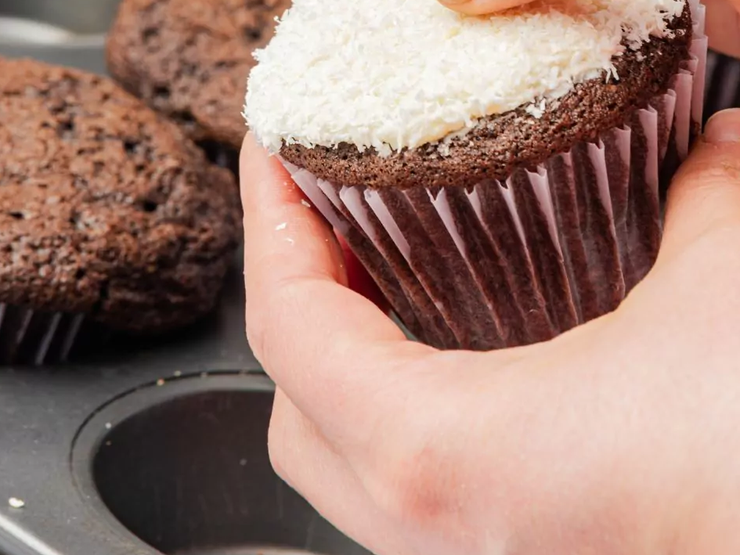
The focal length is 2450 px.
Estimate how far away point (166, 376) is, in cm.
43.5
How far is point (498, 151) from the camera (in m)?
0.362
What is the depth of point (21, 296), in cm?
42.2
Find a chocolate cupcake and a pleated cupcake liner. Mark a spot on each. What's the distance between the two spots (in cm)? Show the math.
Chocolate cupcake: at (482, 138), depth ≈ 36.3 cm
Pleated cupcake liner: at (524, 228), depth ≈ 37.6 cm
Difference in the image plane ≈ 1.6 cm
Depth difference = 37.6 - 36.3 = 1.3 cm
Total distance = √(difference in the image plane² + depth difference²) = √(1.6² + 1.3²) = 2.1 cm
